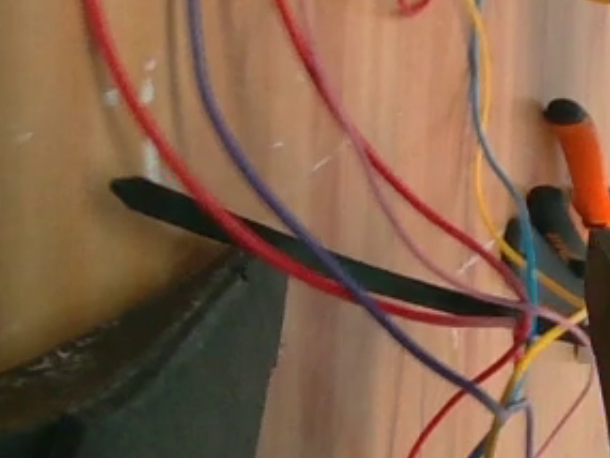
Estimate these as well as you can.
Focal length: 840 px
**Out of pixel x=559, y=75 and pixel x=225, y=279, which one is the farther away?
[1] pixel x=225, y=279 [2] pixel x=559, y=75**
2

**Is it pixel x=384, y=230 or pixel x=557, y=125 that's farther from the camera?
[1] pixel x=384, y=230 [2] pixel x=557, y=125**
2

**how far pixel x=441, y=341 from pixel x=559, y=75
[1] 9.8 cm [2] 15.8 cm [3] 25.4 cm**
2

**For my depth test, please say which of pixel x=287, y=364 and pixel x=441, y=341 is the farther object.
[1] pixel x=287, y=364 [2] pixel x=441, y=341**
2

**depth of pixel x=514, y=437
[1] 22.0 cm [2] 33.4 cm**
2

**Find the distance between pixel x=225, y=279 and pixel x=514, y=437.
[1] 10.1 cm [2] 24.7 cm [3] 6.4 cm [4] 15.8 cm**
2

